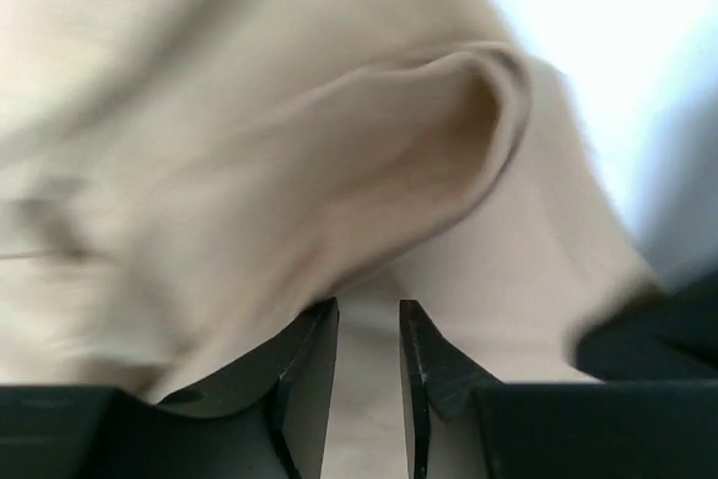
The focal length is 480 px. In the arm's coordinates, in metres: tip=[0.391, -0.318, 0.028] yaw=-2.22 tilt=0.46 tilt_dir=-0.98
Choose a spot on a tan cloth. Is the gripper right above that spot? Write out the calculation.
Tan cloth: at (236, 133)
Spot straight below the gripper: (363, 295)
Offset right in the picture ≈ -0.033 m
Offset up in the picture ≈ 0.054 m
Picture right, in the arm's axes = (cos(yaw), sin(yaw)) = (cos(-2.22), sin(-2.22)) = (-0.605, -0.797)
Picture up, in the arm's axes = (-sin(yaw), cos(yaw)) = (0.797, -0.605)
Move = offset right × picture right + offset up × picture up = -0.033 × (-0.605, -0.797) + 0.054 × (0.797, -0.605) = (0.063, -0.006) m
Target = tip + move = (0.391, -0.318) + (0.063, -0.006) = (0.454, -0.324) m
Distance to move = √(0.063² + (-0.006)²) = 0.063 m
Lined up (within 0.02 m)? 0.063 ≥ 0.02, so no
